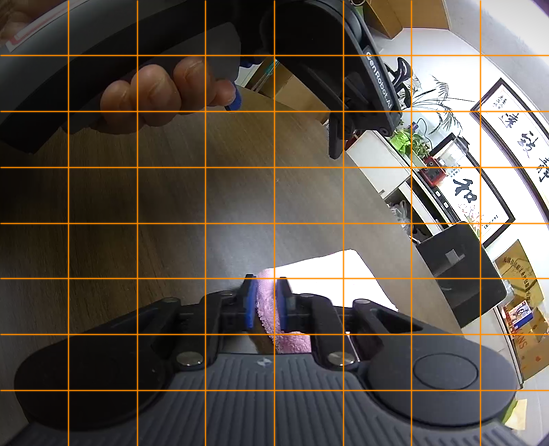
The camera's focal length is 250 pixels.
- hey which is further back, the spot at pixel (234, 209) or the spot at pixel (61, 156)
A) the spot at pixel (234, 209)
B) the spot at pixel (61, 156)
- A
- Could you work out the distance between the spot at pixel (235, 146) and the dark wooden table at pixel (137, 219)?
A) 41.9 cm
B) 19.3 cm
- B
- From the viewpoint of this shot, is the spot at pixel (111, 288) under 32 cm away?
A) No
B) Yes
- B
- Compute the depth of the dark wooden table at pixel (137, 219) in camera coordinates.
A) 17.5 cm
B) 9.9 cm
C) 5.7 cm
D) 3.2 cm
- A
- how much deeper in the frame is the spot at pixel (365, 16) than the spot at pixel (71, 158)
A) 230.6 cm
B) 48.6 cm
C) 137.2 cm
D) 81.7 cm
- C
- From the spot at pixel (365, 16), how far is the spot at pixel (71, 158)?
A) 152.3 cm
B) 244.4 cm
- B
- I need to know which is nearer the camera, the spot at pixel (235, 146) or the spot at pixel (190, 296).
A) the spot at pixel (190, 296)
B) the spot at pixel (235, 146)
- A
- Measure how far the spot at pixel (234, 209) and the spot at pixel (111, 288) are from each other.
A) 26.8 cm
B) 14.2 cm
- B
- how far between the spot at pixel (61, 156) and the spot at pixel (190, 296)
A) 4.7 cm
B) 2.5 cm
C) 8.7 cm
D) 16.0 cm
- D
